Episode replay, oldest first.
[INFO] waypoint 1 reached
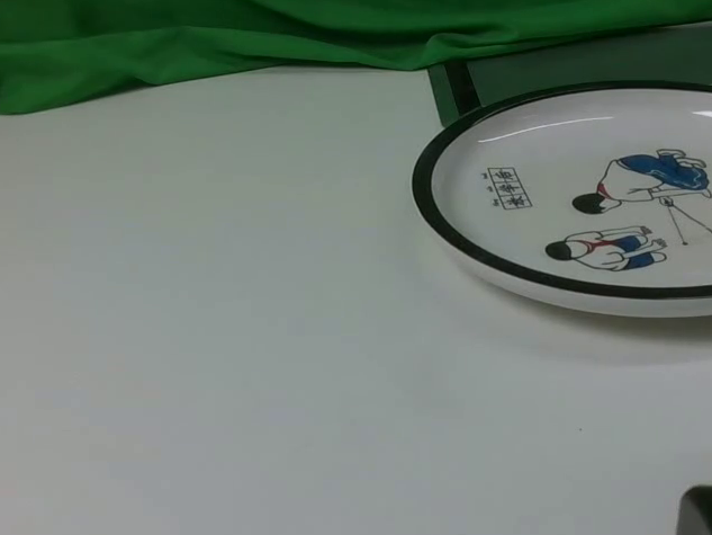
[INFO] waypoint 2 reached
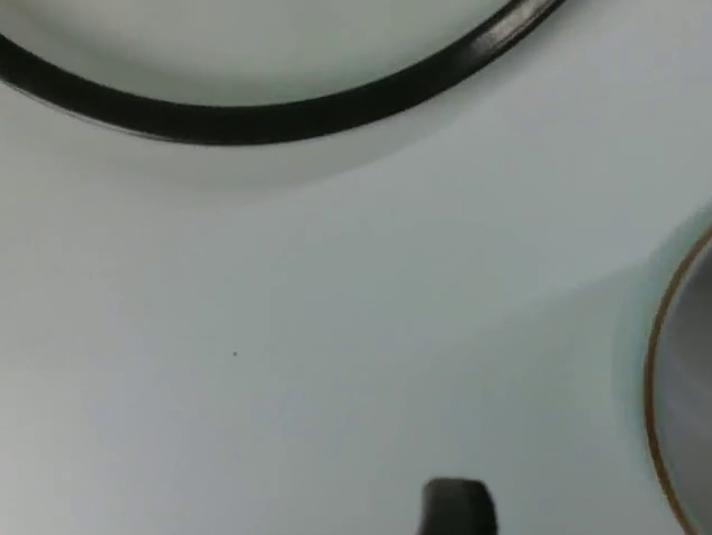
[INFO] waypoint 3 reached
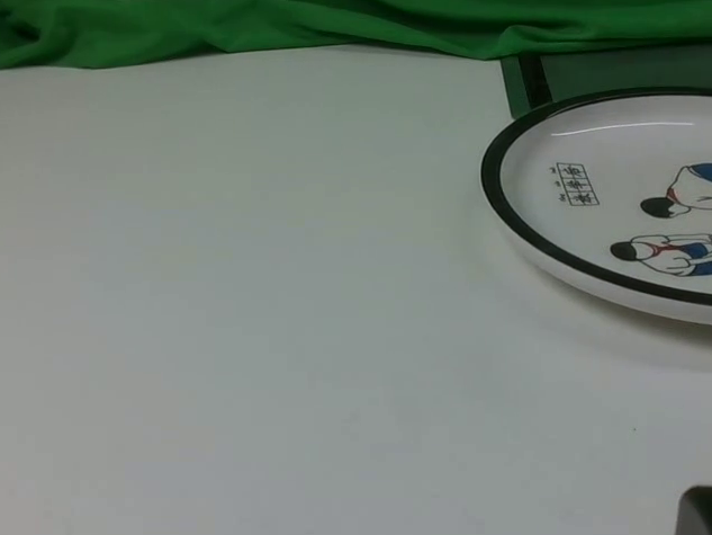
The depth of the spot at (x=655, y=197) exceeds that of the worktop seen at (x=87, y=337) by 6.5cm.
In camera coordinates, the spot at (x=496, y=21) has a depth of 60.7cm.
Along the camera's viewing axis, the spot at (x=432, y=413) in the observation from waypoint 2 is 22.4cm out.
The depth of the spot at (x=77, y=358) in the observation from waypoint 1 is 39.1cm.
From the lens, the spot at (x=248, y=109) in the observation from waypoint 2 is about 20.6cm away.
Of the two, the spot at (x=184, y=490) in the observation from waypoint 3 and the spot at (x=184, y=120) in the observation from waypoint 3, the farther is the spot at (x=184, y=120) in the observation from waypoint 3.
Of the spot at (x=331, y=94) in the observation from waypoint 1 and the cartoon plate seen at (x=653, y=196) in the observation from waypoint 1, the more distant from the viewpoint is the spot at (x=331, y=94) in the observation from waypoint 1.
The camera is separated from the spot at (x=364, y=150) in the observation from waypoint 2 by 22.7cm.
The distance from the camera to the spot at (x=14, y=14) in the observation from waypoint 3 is 61.7cm.
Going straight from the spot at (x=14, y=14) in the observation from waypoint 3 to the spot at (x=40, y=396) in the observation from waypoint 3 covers 34.1cm.
